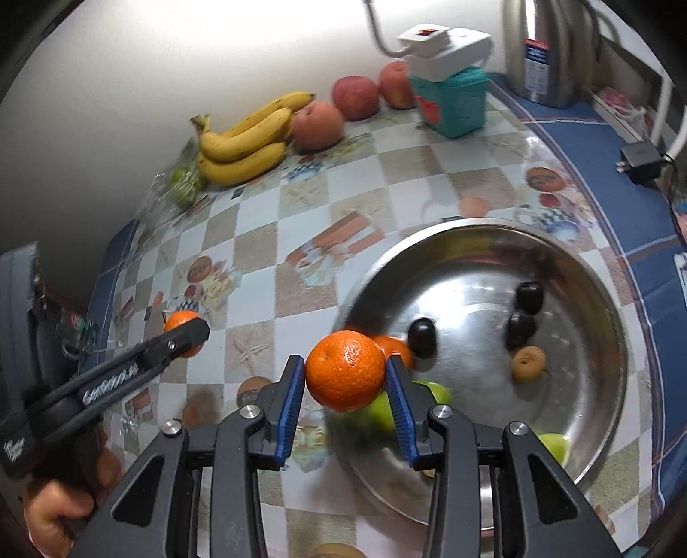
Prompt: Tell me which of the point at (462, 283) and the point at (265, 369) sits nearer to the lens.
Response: The point at (462, 283)

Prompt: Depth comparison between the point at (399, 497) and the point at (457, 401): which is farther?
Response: The point at (457, 401)

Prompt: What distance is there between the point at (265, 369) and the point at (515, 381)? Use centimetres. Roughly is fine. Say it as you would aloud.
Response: Twenty-two centimetres

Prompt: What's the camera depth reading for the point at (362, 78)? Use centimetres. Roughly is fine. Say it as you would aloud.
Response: Twenty-nine centimetres

